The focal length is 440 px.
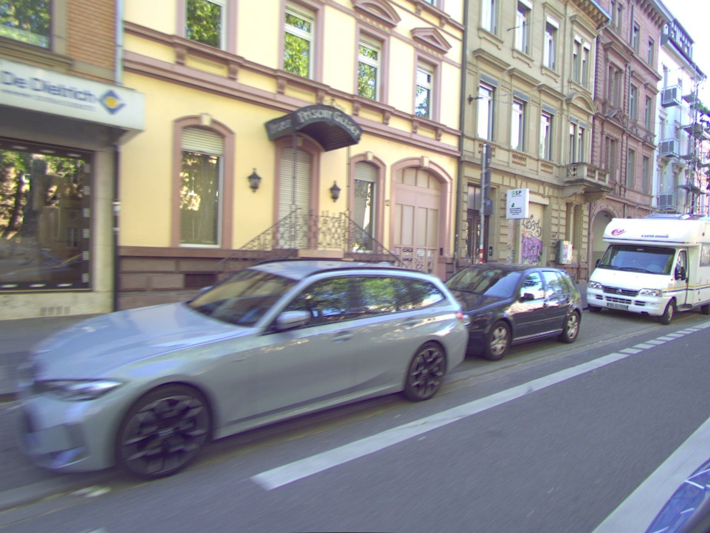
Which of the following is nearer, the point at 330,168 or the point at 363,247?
the point at 330,168

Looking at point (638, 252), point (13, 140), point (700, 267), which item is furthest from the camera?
point (638, 252)

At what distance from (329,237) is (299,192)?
145cm

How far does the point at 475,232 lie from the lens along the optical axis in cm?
1679

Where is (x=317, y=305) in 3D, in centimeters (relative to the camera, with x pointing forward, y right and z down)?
(562, -49, 48)

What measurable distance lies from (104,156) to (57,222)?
1.49m

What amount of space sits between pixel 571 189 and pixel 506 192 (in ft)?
15.7

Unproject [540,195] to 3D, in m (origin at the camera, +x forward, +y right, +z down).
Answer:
(19.24, 8.00, -2.97)

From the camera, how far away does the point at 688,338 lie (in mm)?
8928

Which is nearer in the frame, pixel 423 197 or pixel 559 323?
pixel 559 323

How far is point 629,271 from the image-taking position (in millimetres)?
11943

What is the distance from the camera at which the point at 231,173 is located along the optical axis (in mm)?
10143

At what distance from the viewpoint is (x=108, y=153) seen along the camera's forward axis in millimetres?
8463

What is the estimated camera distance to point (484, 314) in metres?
6.54

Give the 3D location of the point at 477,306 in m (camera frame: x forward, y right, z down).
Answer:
(6.57, 1.80, 0.57)

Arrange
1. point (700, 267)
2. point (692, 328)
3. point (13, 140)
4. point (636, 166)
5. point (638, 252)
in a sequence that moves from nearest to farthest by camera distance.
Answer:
1. point (13, 140)
2. point (692, 328)
3. point (700, 267)
4. point (638, 252)
5. point (636, 166)

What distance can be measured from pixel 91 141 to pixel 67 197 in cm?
131

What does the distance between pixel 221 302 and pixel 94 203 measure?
5217 mm

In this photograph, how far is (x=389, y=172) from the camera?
13429mm

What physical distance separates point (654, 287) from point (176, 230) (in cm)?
1175

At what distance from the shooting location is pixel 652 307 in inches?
445

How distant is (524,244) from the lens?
62.4 feet

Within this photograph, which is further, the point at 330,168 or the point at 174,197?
the point at 330,168
